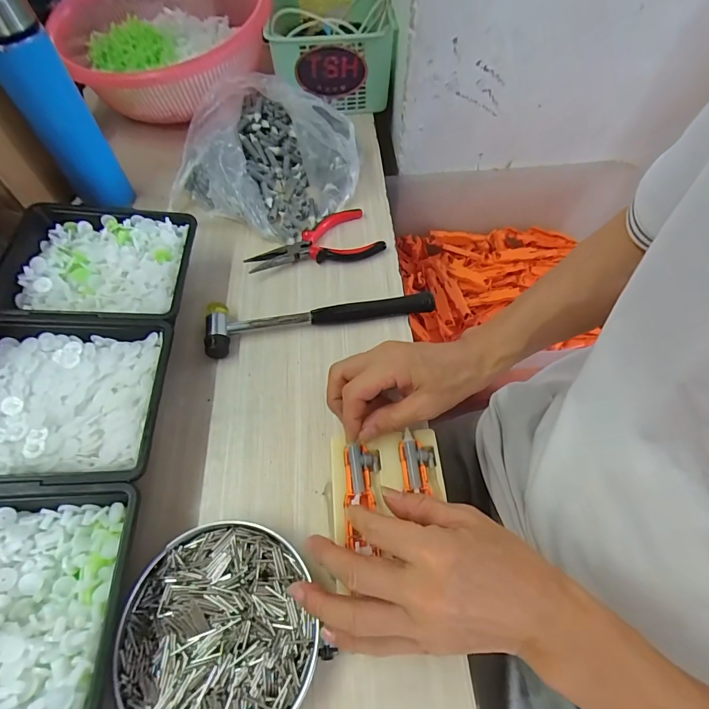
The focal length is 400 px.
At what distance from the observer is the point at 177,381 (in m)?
0.389

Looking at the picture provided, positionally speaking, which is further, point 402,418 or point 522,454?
point 522,454

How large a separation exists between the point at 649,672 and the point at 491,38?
2.125 feet

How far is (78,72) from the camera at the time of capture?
1.779ft

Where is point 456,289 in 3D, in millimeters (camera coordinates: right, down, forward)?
(182, -116, 718)

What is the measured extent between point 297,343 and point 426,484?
0.189 m

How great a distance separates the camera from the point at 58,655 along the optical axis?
0.793 feet

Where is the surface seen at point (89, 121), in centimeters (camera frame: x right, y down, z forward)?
(-29.8, -26.2, 45.3)

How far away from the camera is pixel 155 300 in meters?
0.391

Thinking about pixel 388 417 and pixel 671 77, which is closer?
pixel 388 417

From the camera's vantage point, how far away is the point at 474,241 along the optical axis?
0.763 metres

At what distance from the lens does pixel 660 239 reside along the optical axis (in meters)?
0.261

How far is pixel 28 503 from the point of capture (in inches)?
11.21

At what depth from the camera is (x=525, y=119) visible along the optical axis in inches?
23.83

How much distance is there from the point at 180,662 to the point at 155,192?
1.785ft

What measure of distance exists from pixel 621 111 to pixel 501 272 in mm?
287

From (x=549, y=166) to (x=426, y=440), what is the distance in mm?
568

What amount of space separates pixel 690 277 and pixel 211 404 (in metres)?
0.377

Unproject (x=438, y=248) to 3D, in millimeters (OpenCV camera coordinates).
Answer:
(158, -201, 757)

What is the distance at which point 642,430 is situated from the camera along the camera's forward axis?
293mm

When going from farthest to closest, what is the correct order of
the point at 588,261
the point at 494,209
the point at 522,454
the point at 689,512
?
the point at 494,209 → the point at 522,454 → the point at 588,261 → the point at 689,512

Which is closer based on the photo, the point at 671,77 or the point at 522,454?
the point at 522,454

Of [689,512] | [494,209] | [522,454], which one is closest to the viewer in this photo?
[689,512]
